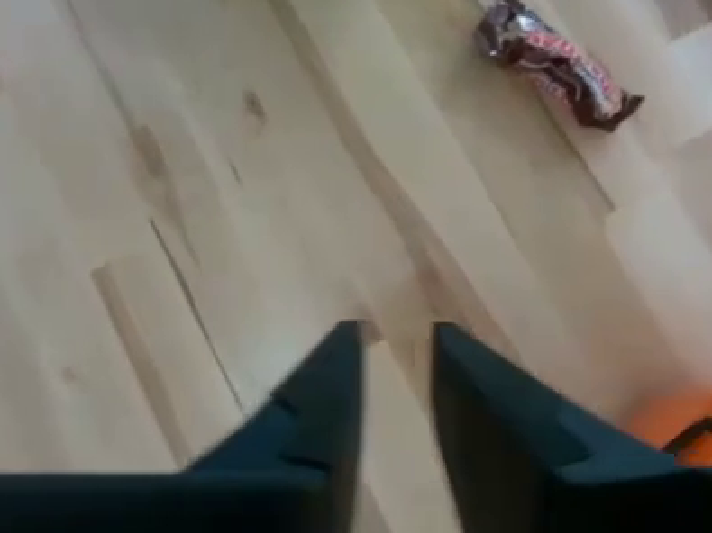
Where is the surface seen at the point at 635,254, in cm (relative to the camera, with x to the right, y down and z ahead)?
(15.0, -0.6, 31.5)

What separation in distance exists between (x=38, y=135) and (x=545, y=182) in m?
0.29

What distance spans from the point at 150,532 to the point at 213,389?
29.7cm

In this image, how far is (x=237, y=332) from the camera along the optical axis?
1.062ft

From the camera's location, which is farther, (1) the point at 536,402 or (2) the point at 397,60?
(2) the point at 397,60

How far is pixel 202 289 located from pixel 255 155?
8.1 cm

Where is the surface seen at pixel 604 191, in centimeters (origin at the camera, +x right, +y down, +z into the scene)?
(13.6, -4.1, 32.1)

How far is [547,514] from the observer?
6.3 cm

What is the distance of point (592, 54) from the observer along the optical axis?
0.33m

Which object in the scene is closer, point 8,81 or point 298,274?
point 298,274

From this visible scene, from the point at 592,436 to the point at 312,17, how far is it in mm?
329

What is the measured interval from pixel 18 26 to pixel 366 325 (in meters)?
0.28

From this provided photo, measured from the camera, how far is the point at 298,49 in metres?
0.34

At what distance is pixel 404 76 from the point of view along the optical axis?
33.7 centimetres

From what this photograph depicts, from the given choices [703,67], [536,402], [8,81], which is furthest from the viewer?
[8,81]

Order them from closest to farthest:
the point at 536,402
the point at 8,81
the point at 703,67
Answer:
the point at 536,402 → the point at 703,67 → the point at 8,81

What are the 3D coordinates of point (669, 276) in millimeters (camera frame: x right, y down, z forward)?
(167, 5, 312)

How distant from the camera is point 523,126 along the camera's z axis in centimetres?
32.8

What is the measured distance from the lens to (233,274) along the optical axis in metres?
0.33

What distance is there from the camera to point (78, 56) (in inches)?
13.82

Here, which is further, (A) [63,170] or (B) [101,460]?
(A) [63,170]

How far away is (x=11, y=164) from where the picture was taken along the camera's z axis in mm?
345

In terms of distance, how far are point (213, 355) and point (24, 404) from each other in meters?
0.11
